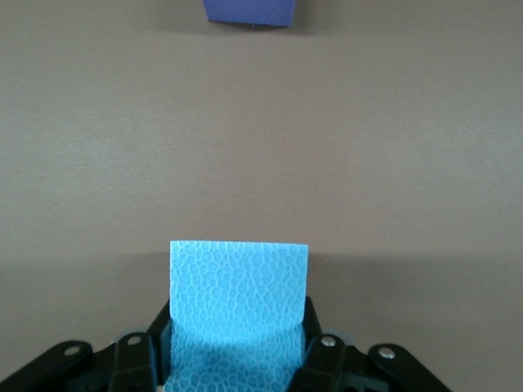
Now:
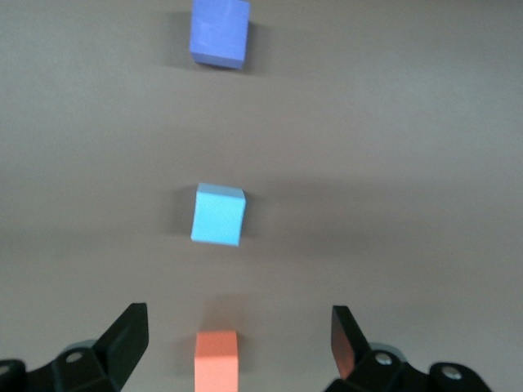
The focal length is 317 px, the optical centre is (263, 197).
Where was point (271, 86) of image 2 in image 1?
[347, 50]
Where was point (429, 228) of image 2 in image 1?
out of view
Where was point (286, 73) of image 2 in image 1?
[371, 28]
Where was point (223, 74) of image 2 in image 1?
[259, 37]
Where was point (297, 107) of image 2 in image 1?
[399, 83]
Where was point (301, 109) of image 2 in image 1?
[405, 85]
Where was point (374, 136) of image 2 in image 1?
out of view
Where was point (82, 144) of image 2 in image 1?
out of view
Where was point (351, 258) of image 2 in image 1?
out of view
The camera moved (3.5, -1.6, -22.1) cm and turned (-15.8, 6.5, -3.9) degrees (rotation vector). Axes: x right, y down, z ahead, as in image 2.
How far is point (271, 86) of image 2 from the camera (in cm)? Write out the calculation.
Match in image 1: (347, 50)
Lens distortion: small
Without the rotation = (347, 50) rotated by (15.8, -6.5, 3.9) degrees = (336, -62)
Shift in y = -62 - 86 = -148 px
Pixels from centre = -62 - 197 = -259 px
Depth = (focal length * move down - pixels from centre * move ahead) / shift = (317 * (-1.6) - (-259) * (-22.1)) / (-148) = (-507.2 - 5723.9) / (-148) = -6231.1 / (-148) = 42.1 cm
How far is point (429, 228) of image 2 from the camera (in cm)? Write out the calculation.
Match in image 1: out of view, so can't triangulate
Depth: about 50.2 cm
